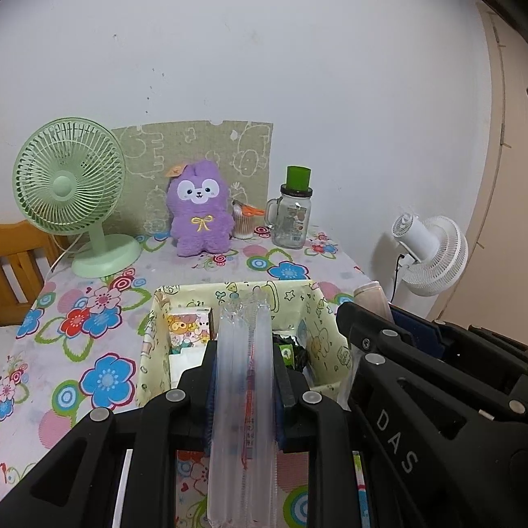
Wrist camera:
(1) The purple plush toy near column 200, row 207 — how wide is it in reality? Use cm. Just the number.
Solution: 12.9
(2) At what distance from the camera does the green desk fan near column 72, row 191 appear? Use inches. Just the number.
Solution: 12.4
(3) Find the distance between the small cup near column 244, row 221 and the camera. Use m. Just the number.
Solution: 0.576
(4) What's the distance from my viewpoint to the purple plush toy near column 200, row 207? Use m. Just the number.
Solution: 0.500
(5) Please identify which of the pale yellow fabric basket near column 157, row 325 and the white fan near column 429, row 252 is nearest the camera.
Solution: pale yellow fabric basket
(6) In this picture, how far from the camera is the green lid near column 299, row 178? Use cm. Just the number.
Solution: 48.5
